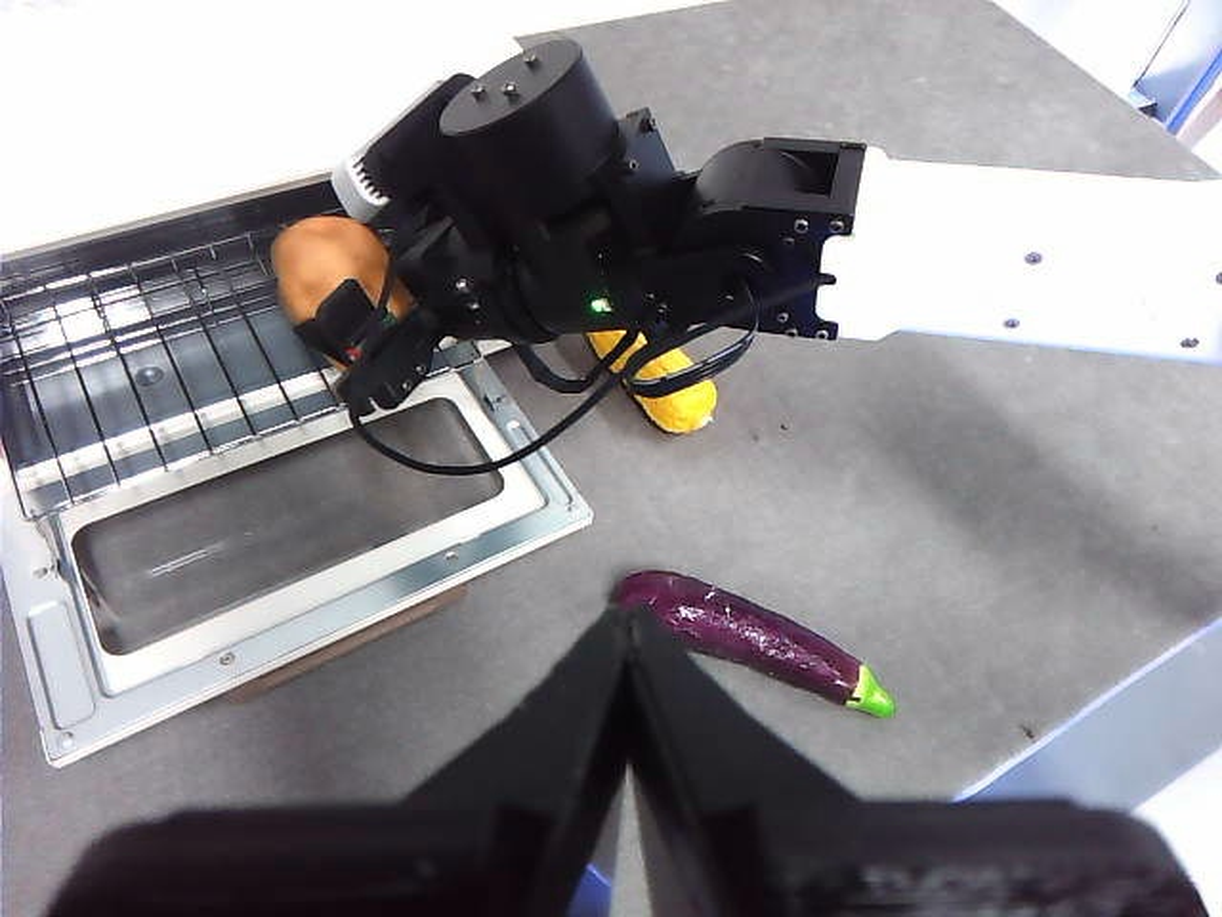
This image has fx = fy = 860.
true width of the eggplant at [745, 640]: 35 millimetres
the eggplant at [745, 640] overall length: 170 millimetres
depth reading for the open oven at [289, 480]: 547 millimetres
